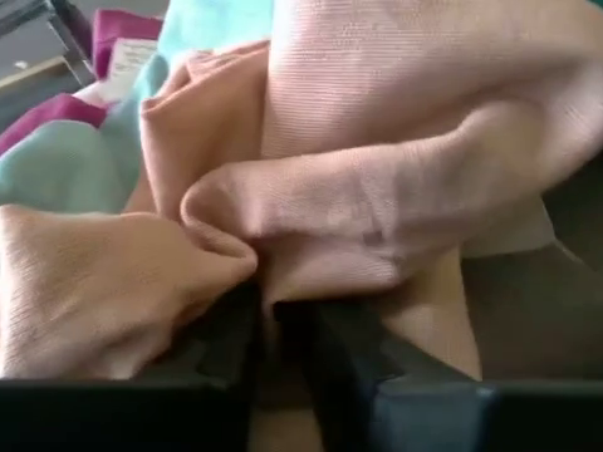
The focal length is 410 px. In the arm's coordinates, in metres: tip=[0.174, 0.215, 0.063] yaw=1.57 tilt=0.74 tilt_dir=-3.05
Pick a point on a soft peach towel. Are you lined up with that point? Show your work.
Soft peach towel: pixel (367, 188)
Where the gripper would land if it went straight down: (281, 300)
Offset right in the image ≈ 0.017 m
Offset up in the image ≈ 0.013 m
Image right, in the arm's axes = (cos(yaw), sin(yaw)) = (cos(1.57), sin(1.57)) = (0.001, 1.000)
Image up, in the arm's axes = (-sin(yaw), cos(yaw)) = (-1.000, 0.001)
Move = offset right * image right + offset up * image up = 0.017 * (0.001, 1.000) + 0.013 * (-1.000, 0.001) = (-0.013, 0.017) m
New position = tip + move = (0.174, 0.215) + (-0.013, 0.017) = (0.161, 0.232) m
Distance to move = sqrt((-0.013)^2 + 0.017^2) = 0.021 m
Lined up (within 0.02 m)? 0.021 >= 0.02, so no
